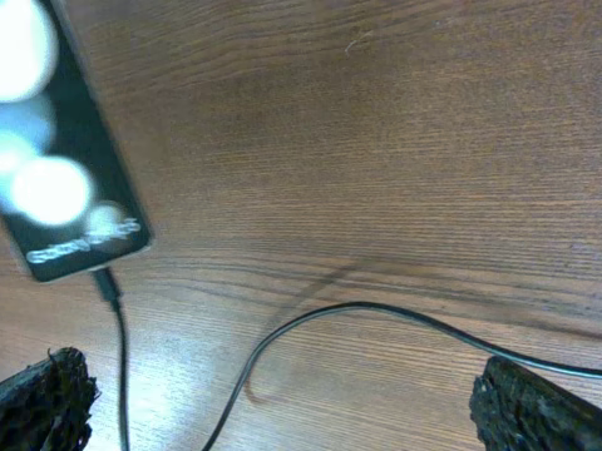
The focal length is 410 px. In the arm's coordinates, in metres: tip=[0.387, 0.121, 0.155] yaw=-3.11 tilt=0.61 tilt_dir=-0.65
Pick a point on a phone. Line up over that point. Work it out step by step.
Phone: at (33, 133)
Where the gripper would land: (420, 269)
Error right in the picture ≈ -0.157 m
Error up in the picture ≈ 0.071 m
Picture right, in the arm's axes = (cos(yaw), sin(yaw)) = (cos(-3.11), sin(-3.11)) = (-1.000, -0.032)
Picture up, in the arm's axes = (-sin(yaw), cos(yaw)) = (0.032, -1.000)
Move = error right × picture right + error up × picture up = -0.157 × (-1.000, -0.032) + 0.071 × (0.032, -1.000) = (0.159, -0.066) m
Target = tip + move = (0.387, 0.121) + (0.159, -0.066) = (0.546, 0.055) m
Distance to move = √(0.159² + (-0.066)²) = 0.172 m
Lined up before the move (within 0.02 m)? 0.172 ≥ 0.02, so no
